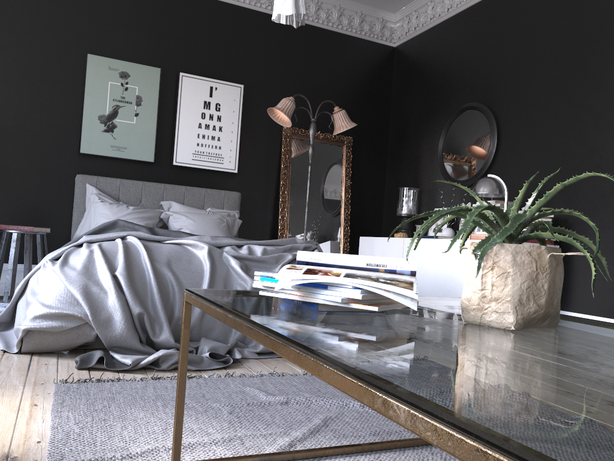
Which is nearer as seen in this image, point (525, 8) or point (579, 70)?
point (579, 70)

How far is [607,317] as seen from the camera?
13.8ft

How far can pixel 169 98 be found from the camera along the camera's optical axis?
603 centimetres

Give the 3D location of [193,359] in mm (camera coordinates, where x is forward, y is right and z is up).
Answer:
(2929, -626, -653)

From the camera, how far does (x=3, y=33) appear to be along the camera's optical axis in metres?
5.33

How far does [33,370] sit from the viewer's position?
268 cm

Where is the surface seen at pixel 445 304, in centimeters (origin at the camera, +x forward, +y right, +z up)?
(173, 45, -20)

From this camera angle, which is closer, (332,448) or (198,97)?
(332,448)

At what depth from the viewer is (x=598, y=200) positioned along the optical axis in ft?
14.3

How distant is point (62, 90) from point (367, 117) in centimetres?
371

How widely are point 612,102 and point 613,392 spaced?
4.39 m

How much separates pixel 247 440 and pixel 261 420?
24 centimetres

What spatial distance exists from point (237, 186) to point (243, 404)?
4330 millimetres

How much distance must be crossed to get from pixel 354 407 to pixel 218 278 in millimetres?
1444

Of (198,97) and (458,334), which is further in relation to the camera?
(198,97)

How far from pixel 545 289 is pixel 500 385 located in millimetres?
594

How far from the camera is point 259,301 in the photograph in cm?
140

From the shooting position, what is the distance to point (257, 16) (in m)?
6.45

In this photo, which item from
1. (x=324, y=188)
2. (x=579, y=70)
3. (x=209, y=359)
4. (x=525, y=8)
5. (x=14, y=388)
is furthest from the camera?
(x=324, y=188)

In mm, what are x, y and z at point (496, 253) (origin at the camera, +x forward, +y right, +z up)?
(1196, 426, -27)

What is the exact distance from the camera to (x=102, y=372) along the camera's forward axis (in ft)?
8.96

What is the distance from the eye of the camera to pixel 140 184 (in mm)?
5767

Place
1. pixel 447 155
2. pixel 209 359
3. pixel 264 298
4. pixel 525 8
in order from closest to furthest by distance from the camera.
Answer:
pixel 264 298
pixel 209 359
pixel 525 8
pixel 447 155
